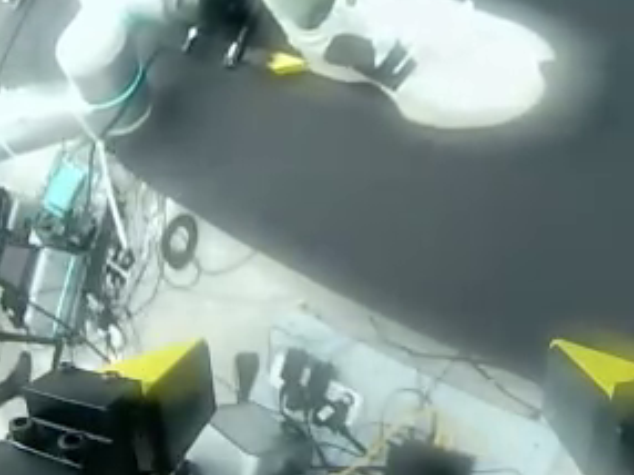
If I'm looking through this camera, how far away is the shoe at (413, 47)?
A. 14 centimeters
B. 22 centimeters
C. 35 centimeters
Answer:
C. 35 centimeters
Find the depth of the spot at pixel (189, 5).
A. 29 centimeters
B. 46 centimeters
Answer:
B. 46 centimeters
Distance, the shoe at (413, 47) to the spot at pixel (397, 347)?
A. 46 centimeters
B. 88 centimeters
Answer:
B. 88 centimeters
